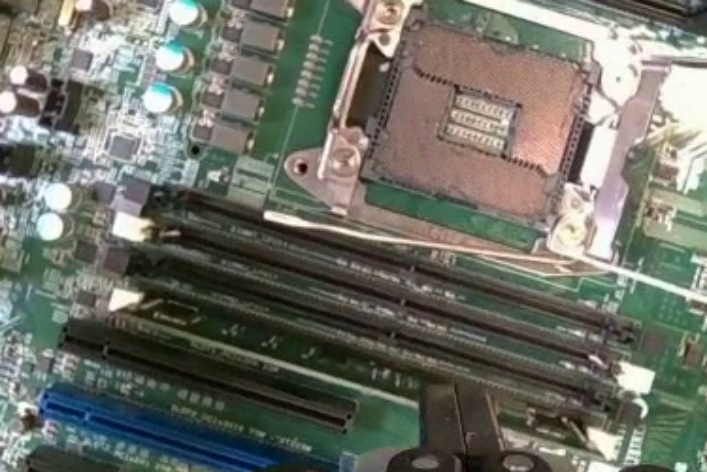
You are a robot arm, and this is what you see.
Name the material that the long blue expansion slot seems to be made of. Hard plastic
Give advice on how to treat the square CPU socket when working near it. Avoid touching its delicate contacts
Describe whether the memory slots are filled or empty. The memory slots are empty.
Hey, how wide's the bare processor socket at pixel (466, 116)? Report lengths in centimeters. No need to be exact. Looks like 6 centimeters.
